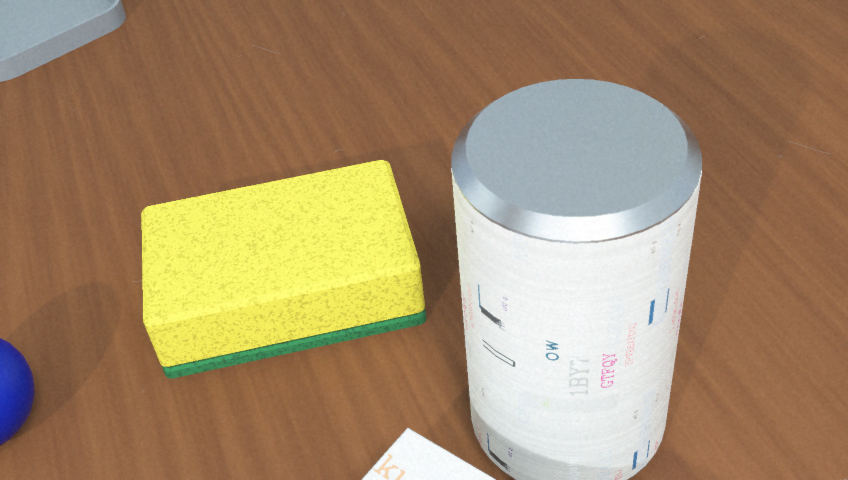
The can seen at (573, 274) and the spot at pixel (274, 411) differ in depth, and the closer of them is the can seen at (573, 274).
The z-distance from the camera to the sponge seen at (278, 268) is 37.0 cm.
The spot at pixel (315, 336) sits 38.0 cm from the camera.
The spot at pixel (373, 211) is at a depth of 38.8 cm.
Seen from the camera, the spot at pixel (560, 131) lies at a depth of 27.1 cm.
